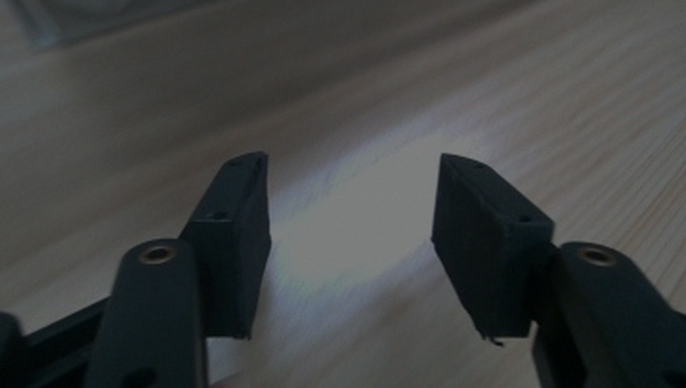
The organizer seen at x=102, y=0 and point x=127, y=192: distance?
roughly 71 mm
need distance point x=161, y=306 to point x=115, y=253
Around 71 mm.
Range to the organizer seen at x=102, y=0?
I'd say 141 mm.
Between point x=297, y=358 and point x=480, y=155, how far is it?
I get 95 mm.
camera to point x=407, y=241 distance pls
I'd say 132 mm.
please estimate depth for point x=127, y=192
Roughly 127 mm from the viewpoint.
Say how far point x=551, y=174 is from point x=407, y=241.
Roughly 63 mm in a straight line.
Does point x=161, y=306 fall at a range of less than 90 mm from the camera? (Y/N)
Y.
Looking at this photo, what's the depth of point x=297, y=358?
That's 111 mm.
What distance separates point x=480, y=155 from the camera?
It's roughly 153 mm from the lens.
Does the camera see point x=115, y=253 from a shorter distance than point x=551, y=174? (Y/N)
Y.
